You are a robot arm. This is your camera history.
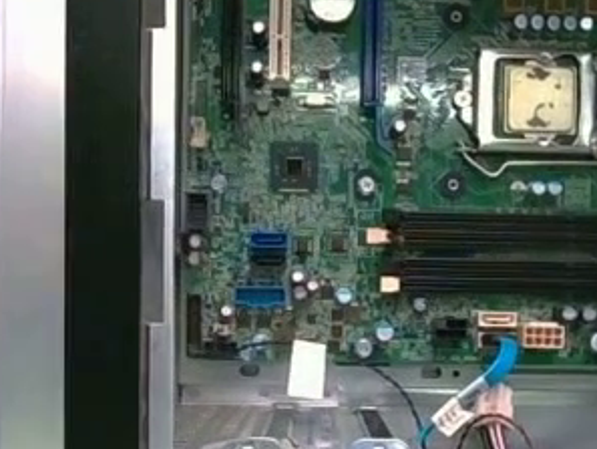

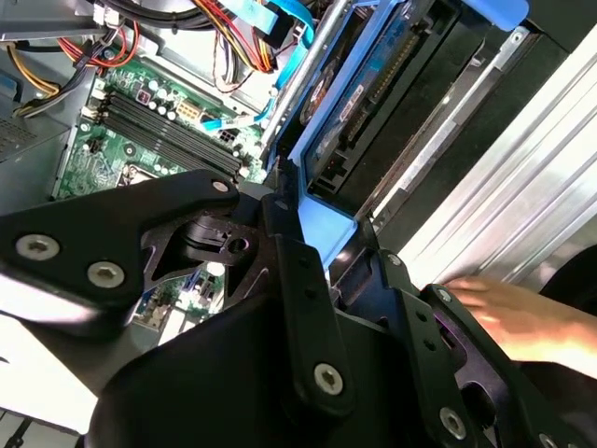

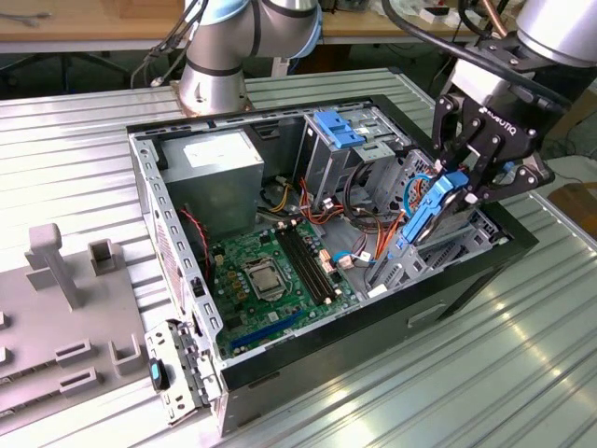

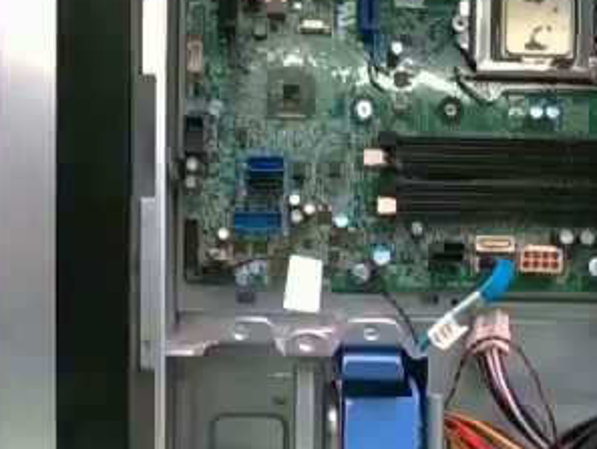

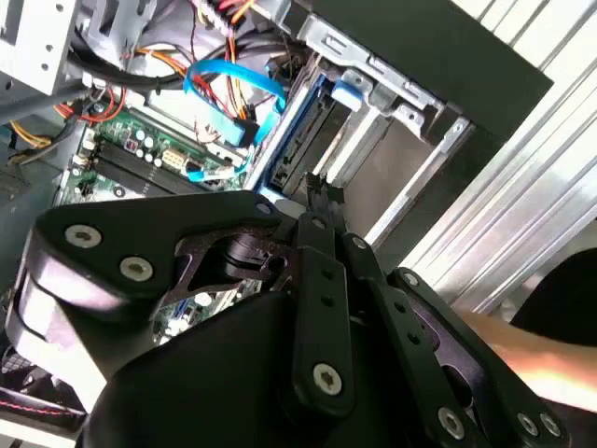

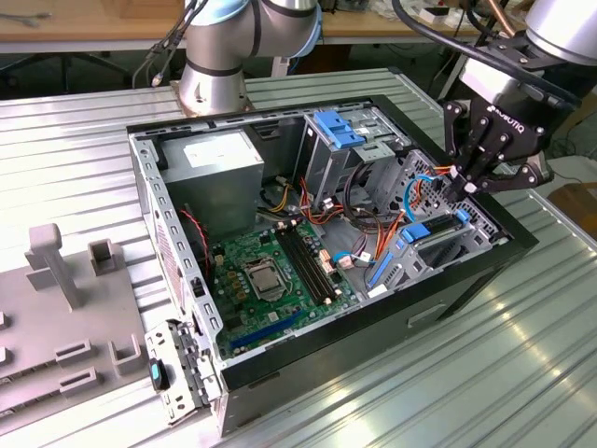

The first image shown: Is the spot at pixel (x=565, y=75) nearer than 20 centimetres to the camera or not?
No
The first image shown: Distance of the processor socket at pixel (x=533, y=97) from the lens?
Roughly 35.8 centimetres
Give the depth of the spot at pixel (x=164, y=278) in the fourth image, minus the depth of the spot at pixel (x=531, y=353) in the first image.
-13.9 centimetres
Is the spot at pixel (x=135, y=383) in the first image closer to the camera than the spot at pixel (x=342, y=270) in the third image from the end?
Yes
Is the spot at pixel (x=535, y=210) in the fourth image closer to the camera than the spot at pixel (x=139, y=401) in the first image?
No
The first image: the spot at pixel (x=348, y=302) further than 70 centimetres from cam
No
